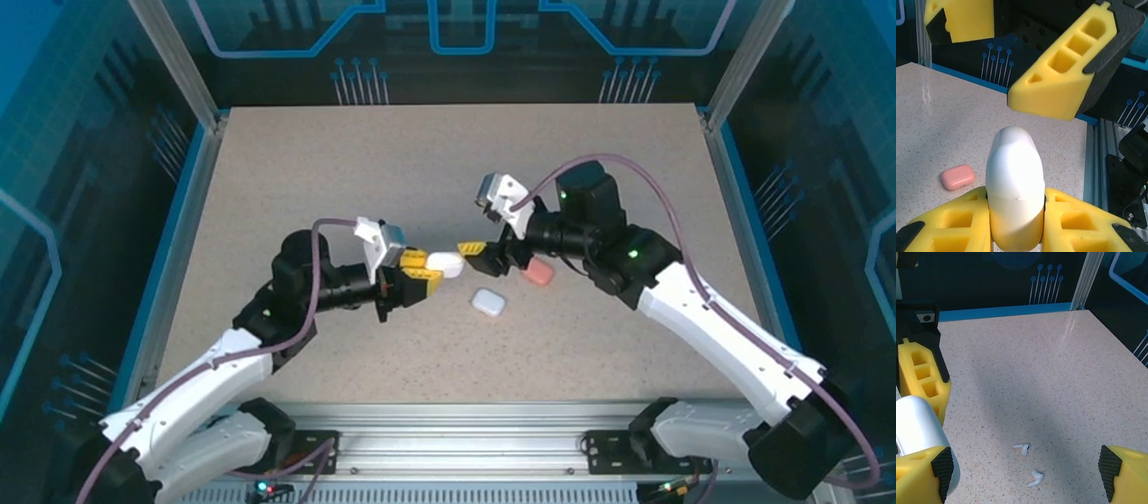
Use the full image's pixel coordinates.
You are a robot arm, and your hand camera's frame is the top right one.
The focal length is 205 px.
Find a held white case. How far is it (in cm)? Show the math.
Position in the image: (1015, 178)
Endpoints: (986, 189), (1044, 189)
Size in pixels = 1044 − 986 = 58 px
Physical size ≈ 2.0 cm
Depth = focal length × physical size ÷ size in pixels = 205 × 2.0 ÷ 58 = 7.1 cm
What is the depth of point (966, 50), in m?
0.777
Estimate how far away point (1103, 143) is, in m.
0.607
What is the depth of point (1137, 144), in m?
0.387
